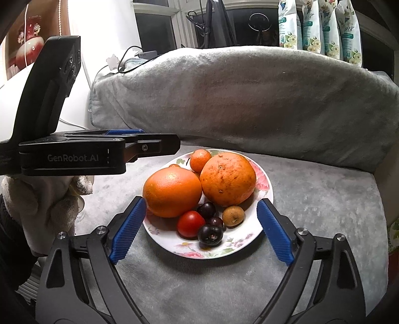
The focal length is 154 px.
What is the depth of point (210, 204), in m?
0.19
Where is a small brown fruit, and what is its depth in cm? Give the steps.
Location: (233, 215)
Edges: (222, 220), (244, 211)
Size in pixels = sqrt((244 - 222)^2 + (220 - 211)^2) = 24 px
Actual size ≈ 2.7 cm
Distance from the camera = focal length * actual size / size in pixels = 154 * 2.7 / 24 = 17.3 cm
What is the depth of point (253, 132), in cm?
26.5
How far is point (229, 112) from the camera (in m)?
0.25
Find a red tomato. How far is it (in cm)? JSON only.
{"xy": [190, 223], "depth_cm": 16.2}
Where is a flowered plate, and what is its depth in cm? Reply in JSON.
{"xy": [249, 239], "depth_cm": 13.7}
